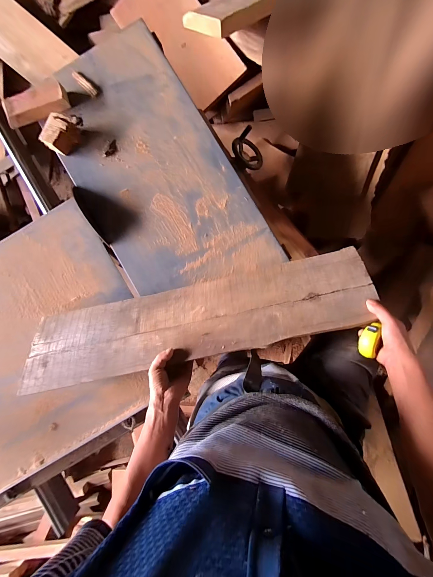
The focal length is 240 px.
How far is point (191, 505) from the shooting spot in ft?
0.75

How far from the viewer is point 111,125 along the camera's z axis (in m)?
0.67

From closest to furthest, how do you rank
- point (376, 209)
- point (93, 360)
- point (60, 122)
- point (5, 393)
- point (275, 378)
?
point (275, 378), point (93, 360), point (60, 122), point (5, 393), point (376, 209)

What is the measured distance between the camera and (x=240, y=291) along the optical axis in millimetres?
599

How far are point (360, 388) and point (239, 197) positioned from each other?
1.790ft

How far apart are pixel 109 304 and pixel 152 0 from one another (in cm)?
126.3

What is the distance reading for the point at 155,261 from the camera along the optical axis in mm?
665

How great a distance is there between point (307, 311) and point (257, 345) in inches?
5.33

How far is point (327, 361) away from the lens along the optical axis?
58.6 cm

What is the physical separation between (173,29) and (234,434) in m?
1.43

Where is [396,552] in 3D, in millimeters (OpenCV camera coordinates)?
(160, 235, 217)

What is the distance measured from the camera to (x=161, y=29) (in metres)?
1.00

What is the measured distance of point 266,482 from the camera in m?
0.26

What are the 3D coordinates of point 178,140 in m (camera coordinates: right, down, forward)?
(-0.103, -0.409, 0.673)

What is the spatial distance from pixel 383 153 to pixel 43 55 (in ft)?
4.92

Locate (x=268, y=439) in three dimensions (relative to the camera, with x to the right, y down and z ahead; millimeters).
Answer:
(67, 195, 314)

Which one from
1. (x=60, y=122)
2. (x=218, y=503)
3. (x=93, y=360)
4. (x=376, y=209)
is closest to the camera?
(x=218, y=503)

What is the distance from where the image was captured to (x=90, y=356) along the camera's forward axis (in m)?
0.56

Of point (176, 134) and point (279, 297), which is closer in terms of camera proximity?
point (279, 297)

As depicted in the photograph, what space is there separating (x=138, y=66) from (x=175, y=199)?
0.38 metres

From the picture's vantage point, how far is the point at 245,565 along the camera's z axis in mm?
182

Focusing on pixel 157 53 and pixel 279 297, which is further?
pixel 157 53

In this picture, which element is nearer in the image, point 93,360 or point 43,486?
point 93,360
